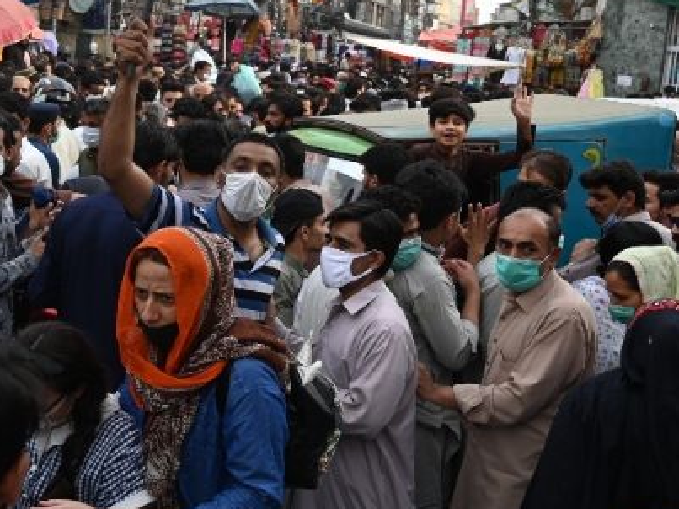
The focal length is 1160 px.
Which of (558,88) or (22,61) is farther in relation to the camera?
(558,88)

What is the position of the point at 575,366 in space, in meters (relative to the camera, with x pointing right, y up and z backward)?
(0.82, -0.39, -4.01)

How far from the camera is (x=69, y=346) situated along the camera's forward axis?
8.81ft

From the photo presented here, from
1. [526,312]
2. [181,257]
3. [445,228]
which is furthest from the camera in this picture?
[445,228]

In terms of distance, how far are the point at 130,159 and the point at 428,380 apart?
1285 mm

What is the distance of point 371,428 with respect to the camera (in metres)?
3.66

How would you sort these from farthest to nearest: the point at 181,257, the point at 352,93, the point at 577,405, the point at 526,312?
the point at 352,93 > the point at 526,312 > the point at 577,405 > the point at 181,257

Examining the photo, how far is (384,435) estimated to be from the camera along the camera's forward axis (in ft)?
12.4

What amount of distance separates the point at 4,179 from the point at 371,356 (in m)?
2.13

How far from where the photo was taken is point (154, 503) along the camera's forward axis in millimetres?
2748

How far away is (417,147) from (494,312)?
99.9 inches

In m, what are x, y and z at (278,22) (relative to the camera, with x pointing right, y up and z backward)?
(-2.70, 10.32, -51.48)

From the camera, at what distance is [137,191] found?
405 centimetres

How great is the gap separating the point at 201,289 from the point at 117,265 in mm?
1605

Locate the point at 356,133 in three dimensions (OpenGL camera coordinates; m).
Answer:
(0.11, 0.79, -7.57)

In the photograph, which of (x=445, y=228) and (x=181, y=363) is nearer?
(x=181, y=363)

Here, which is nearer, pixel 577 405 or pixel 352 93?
pixel 577 405

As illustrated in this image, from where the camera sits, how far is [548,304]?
162 inches

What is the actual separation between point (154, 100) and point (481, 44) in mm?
25198

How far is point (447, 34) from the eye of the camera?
142ft

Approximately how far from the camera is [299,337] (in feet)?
11.8

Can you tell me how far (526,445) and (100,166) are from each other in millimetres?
1763

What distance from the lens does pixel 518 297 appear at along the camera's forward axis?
14.0ft
